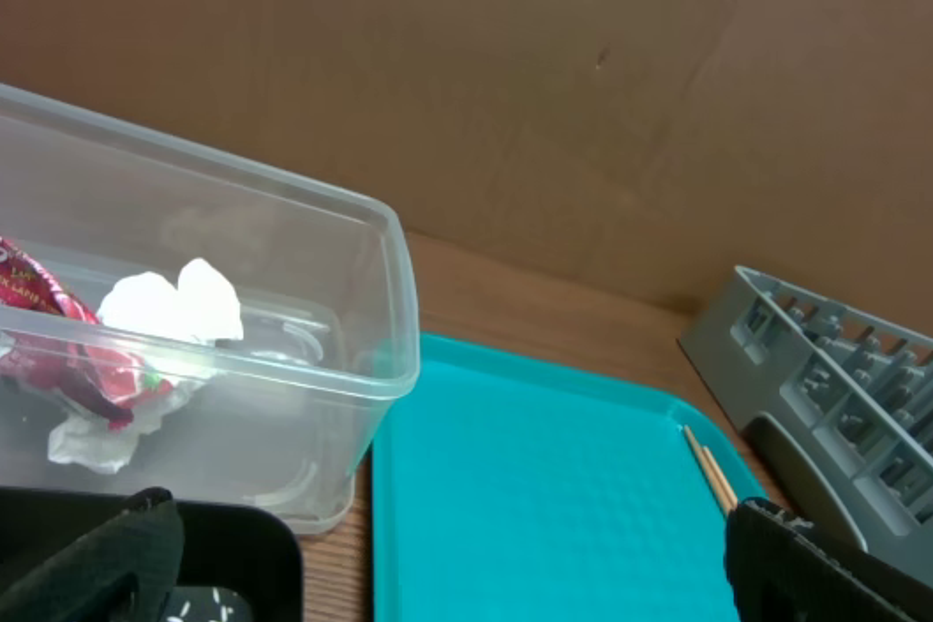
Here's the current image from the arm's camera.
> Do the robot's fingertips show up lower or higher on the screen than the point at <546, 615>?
Higher.
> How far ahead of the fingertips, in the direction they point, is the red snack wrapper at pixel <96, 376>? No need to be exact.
10 cm.
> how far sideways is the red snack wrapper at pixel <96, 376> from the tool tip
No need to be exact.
Left 13 cm.
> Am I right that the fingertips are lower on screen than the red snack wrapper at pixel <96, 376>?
Yes.
